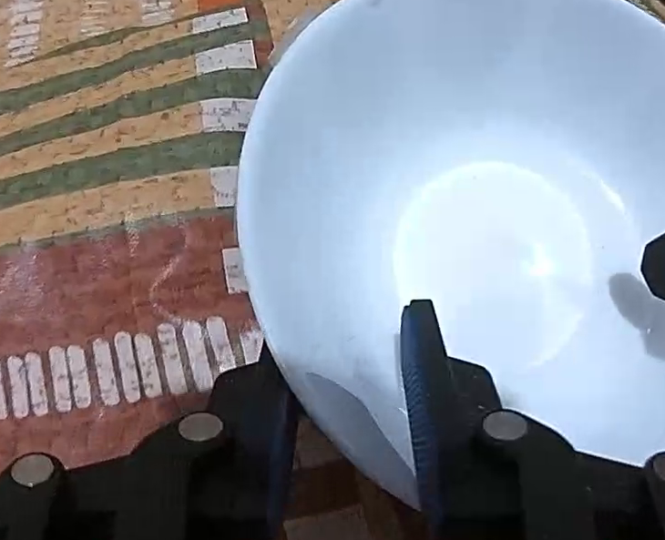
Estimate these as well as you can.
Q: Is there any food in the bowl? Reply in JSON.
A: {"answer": "no"}
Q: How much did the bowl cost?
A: The photo doesn't show what the bowl cost.
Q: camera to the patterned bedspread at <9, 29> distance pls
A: 20.3 centimetres
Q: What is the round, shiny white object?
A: A bowl
